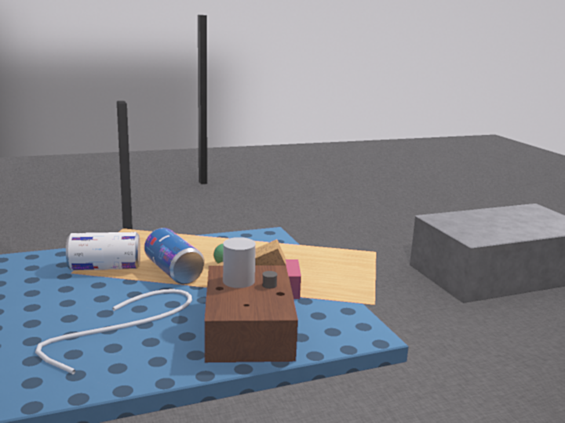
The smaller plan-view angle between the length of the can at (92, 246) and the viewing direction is 81 degrees.
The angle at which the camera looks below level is 19 degrees.
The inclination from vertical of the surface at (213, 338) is 0 degrees.
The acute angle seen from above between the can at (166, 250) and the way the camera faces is 35 degrees.
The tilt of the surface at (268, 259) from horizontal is 90 degrees.
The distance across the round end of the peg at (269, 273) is 2.2 centimetres.
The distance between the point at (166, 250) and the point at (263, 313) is 28.8 centimetres.
